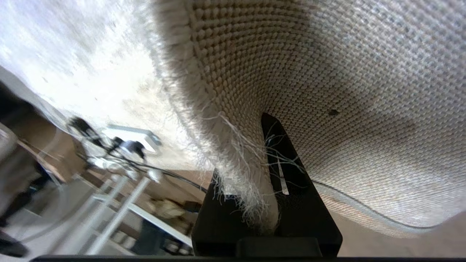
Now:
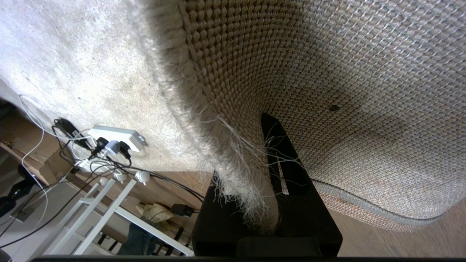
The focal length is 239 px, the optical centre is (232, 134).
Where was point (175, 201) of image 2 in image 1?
[186, 198]
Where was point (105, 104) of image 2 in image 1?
[121, 105]
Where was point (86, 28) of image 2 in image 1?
[106, 33]
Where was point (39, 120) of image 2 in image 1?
[55, 119]
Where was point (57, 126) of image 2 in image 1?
[72, 125]
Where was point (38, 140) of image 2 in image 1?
[53, 138]
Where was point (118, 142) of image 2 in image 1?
[133, 142]
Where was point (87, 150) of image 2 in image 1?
[101, 148]
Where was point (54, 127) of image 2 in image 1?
[69, 126]
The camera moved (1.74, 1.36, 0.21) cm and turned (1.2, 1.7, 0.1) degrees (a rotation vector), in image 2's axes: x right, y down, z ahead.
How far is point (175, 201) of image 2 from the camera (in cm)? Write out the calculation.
In image 1: (186, 198)
Lens distortion: small
Without the rotation = (186, 198) rotated by (-1.2, -1.7, -0.1) degrees = (178, 204)
Shift in x = 178 - 175 = 3 px, too small to triangulate
Estimated depth ≈ 113.7 cm
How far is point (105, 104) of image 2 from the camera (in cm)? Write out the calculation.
In image 1: (121, 105)
Lens distortion: small
Without the rotation = (121, 105) rotated by (-1.2, -1.7, -0.1) degrees = (112, 110)
Shift in x = 112 - 105 = 7 px, too small to triangulate
Estimated depth ≈ 58.3 cm
